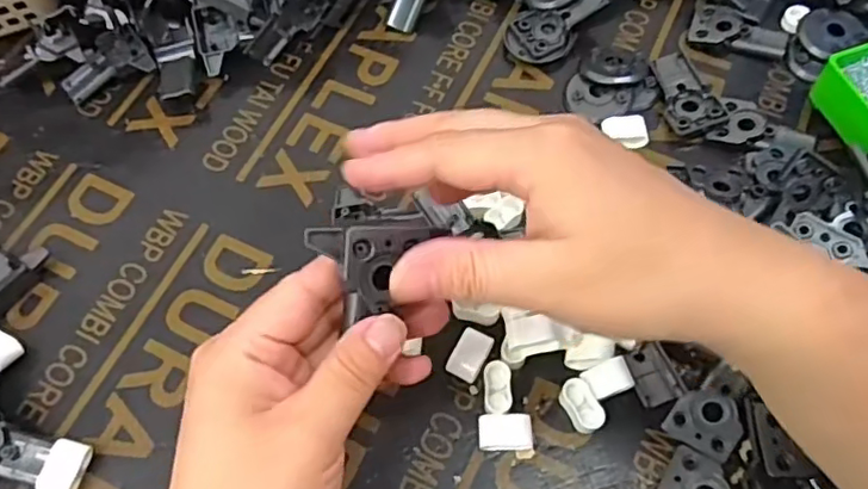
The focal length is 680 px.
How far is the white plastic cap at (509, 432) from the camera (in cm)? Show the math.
Edge pixels: (478, 432), (532, 432)
Real size: about 2.7 cm
Size in the image = 532 - 478 = 54 px
Distance from the camera = focal length * real size / size in the image = 680 * 2.7 / 54 = 34.0 cm
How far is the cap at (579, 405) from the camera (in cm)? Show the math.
Edge pixels: (566, 380), (596, 430)
Real size: about 2.9 cm
Size in the image = sqrt((596 - 566)^2 + (430 - 380)^2) = 58 px
Distance from the camera = focal length * real size / size in the image = 680 * 2.9 / 58 = 34.0 cm
